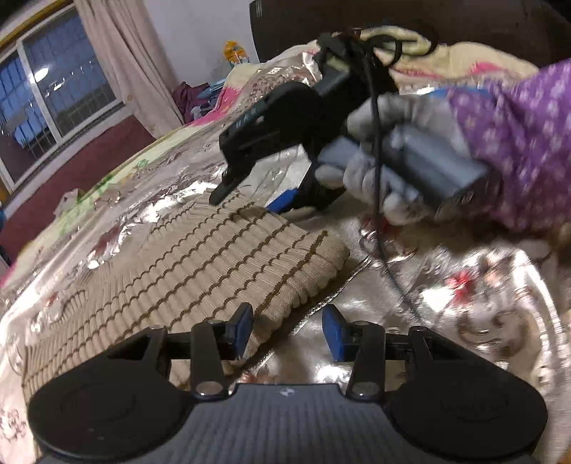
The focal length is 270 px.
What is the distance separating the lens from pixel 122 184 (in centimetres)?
74.3

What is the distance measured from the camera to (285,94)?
0.541ft

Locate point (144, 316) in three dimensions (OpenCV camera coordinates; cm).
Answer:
(-12.0, 5.8, 19.5)

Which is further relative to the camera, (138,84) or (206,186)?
(138,84)

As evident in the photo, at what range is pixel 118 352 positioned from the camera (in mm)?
72

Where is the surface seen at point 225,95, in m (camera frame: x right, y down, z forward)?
(-0.296, -0.739, 1.114)

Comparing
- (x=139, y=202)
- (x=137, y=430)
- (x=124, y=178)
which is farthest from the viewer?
(x=124, y=178)

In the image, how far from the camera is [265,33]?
1.09 metres

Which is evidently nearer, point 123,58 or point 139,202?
point 139,202

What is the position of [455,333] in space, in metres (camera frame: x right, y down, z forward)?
(0.101, 0.052, 0.130)

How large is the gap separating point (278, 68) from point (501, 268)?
2.802ft

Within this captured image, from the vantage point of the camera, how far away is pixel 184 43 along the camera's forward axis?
1591 mm

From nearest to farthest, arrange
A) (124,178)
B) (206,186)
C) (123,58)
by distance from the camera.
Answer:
1. (206,186)
2. (124,178)
3. (123,58)

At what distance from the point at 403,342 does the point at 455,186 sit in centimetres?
9.1

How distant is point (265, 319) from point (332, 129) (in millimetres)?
153

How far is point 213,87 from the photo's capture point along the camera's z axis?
1373 millimetres

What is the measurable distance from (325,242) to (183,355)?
4.73 inches

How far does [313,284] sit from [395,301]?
0.06m

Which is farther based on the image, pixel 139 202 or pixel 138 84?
pixel 138 84

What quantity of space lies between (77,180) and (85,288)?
1849mm

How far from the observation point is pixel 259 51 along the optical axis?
119.1cm

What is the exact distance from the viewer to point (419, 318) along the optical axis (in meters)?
0.15

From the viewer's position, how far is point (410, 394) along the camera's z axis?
5.3 cm
